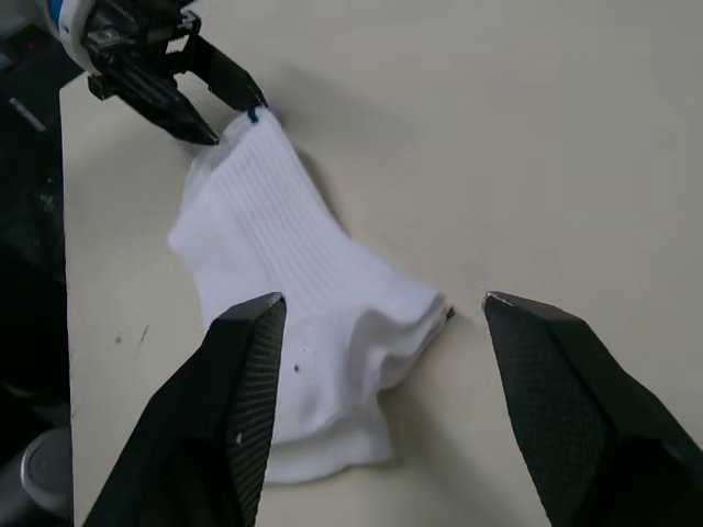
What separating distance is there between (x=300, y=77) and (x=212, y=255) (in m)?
0.161

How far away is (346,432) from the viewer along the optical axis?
0.459 feet

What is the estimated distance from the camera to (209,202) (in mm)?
236

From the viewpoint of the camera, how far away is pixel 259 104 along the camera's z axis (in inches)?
10.27

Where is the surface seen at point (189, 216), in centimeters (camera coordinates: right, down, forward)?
(-9.0, -2.5, 23.9)

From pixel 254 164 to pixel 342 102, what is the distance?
2.96 inches

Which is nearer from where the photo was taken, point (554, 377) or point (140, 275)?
point (554, 377)

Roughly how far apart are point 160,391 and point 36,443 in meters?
0.349

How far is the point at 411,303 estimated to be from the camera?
15.5 centimetres

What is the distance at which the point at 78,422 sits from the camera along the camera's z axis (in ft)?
0.638

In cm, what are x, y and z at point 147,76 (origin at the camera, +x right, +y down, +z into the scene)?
(-11.8, -10.8, 24.8)

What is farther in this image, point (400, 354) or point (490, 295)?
point (400, 354)

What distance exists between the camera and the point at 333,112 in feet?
0.874

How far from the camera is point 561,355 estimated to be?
6.9 centimetres

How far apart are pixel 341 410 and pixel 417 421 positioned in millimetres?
25

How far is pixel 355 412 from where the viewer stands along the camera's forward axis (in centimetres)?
14.0

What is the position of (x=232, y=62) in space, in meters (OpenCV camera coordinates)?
(-0.075, -0.127, 0.272)

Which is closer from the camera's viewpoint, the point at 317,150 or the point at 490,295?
the point at 490,295

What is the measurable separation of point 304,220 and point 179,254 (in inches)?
3.06

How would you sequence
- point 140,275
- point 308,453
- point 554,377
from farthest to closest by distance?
point 140,275, point 308,453, point 554,377

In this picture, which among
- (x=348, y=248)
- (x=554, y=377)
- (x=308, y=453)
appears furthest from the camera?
(x=348, y=248)

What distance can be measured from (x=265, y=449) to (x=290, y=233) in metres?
0.142

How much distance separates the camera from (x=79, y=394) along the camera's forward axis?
205mm
